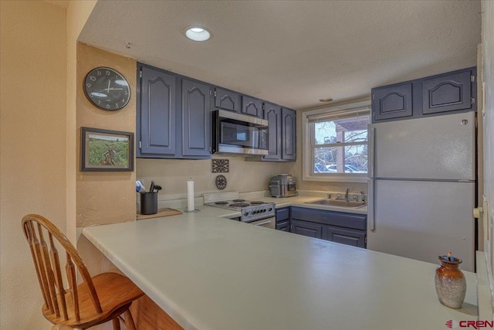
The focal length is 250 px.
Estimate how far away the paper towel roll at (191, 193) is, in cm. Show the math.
Edge pixels: (190, 178), (191, 211)
Physical size: about 31.3 cm
Size in the image = sqrt((191 - 190)^2 + (211 - 178)^2) = 33 px
Depth = focal length * physical size / size in the image = 250 * 31.3 / 33 = 237.1 cm
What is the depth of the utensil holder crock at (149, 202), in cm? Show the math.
Edge pixels: (148, 192), (148, 215)
Physical size: about 18.8 cm
Size in the image = 215 - 192 = 23 px
Depth = focal length * physical size / size in the image = 250 * 18.8 / 23 = 204.3 cm
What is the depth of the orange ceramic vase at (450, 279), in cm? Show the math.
Edge pixels: (450, 255), (450, 308)
Physical size: about 14.4 cm
Size in the image = 308 - 255 = 53 px
Depth = focal length * physical size / size in the image = 250 * 14.4 / 53 = 67.9 cm
